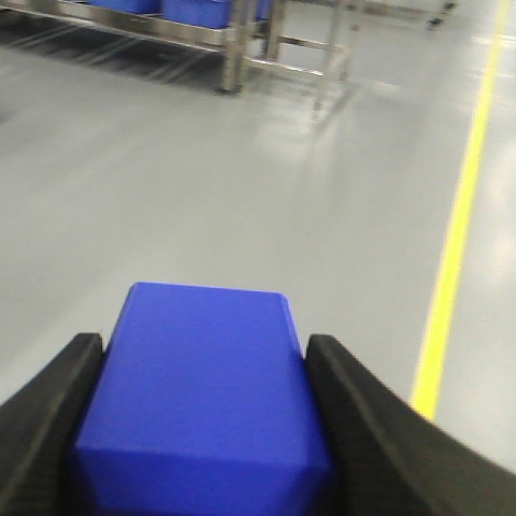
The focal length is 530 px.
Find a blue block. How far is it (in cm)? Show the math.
Position in the image: (201, 425)
Endpoints: (91, 399), (312, 399)
Span in pixels = 312 - 91 = 221 px
Physical span ≈ 4.3 cm
Distance = focal length · physical span / span in pixels = 530 · 4.3 / 221 = 10.3 cm
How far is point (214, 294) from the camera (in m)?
0.164
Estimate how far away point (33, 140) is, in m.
2.450
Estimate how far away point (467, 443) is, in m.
1.280
